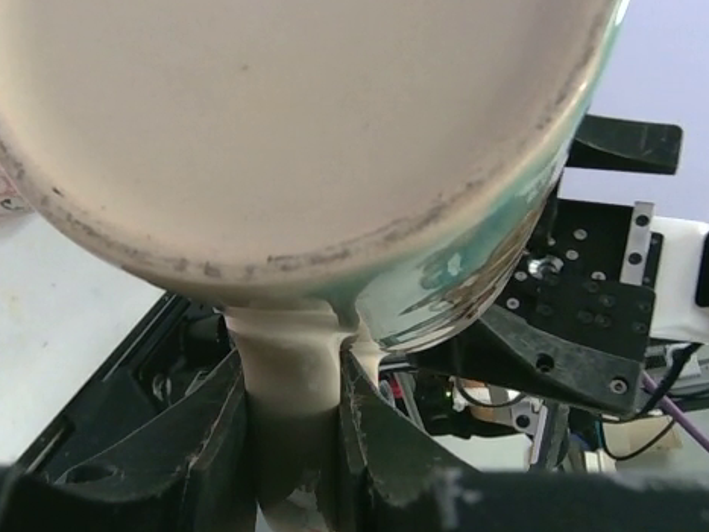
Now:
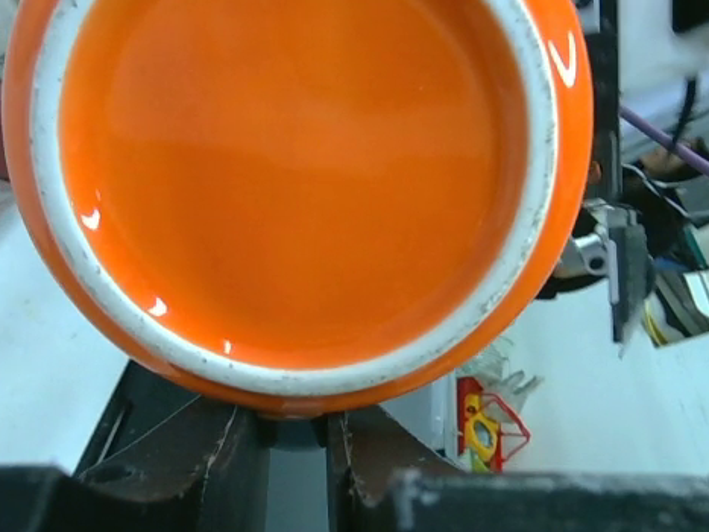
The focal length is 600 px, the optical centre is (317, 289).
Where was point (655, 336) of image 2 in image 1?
hidden
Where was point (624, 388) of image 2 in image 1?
out of view
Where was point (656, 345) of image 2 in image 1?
hidden
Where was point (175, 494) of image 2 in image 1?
on the gripper
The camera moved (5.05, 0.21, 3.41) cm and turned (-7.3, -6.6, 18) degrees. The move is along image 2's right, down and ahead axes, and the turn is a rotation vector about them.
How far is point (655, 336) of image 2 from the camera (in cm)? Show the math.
Same point in image 1: hidden, so can't triangulate
Depth by eye ≈ 234.2 cm
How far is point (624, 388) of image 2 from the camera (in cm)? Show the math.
Same point in image 1: out of view, so can't triangulate
Depth by eye ≈ 227.6 cm
